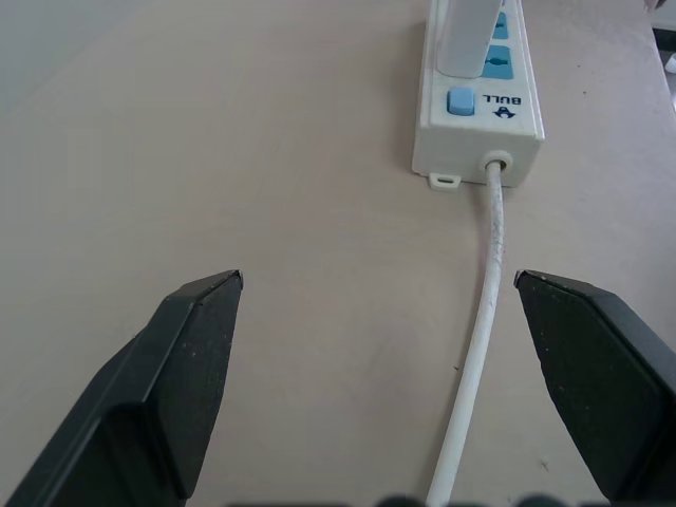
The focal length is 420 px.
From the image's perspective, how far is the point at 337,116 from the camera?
0.25m

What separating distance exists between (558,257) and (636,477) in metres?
0.15

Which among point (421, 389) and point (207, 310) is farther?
point (421, 389)

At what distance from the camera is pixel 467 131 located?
0.19m

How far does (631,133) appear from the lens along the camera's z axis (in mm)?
244

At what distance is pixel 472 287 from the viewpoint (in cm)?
18.4

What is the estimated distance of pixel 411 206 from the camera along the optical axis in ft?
0.69

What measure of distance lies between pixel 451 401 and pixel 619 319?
9.6 cm

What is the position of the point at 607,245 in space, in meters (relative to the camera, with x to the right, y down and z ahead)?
(0.130, -0.005, 0.199)

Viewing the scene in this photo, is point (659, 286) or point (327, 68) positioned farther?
point (327, 68)

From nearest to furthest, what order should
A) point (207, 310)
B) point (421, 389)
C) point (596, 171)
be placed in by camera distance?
point (207, 310) → point (421, 389) → point (596, 171)

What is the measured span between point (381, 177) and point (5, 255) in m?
0.18

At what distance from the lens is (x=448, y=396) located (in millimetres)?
157

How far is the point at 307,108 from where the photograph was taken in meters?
0.25

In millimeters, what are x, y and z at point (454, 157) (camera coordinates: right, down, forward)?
(56, -48, 202)

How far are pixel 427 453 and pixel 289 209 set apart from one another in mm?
124

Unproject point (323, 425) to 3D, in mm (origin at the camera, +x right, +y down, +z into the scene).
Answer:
(-5, 61, 150)

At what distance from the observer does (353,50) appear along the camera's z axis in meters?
0.29

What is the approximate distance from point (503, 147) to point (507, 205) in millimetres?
33

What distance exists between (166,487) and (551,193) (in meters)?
0.22

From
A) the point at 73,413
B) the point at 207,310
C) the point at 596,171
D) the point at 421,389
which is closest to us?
the point at 73,413

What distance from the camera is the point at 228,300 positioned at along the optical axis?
93 mm

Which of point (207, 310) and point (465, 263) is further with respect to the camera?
point (465, 263)
